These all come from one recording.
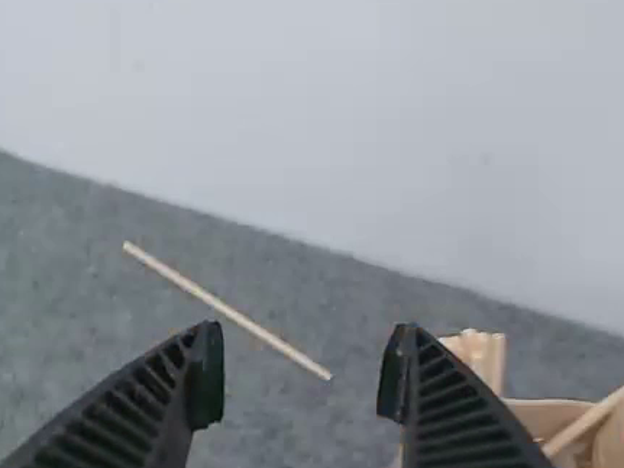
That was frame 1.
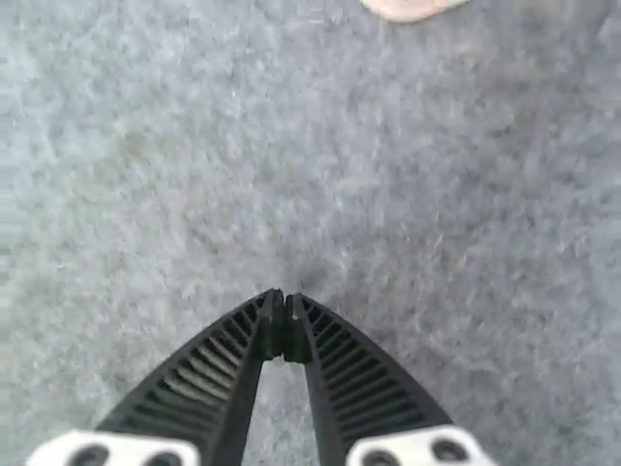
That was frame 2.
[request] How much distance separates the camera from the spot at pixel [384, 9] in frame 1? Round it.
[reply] I'd say 43 centimetres.
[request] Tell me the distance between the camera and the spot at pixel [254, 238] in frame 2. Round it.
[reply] 15 centimetres from the camera.
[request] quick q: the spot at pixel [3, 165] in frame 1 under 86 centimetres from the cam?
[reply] Yes
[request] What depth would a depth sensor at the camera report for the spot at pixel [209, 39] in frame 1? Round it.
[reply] I'd estimate 47 centimetres.
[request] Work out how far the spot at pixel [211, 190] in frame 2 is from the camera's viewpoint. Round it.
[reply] 15 centimetres.
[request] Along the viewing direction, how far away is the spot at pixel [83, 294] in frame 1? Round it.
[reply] The camera is 46 centimetres from the spot at pixel [83, 294] in frame 1.
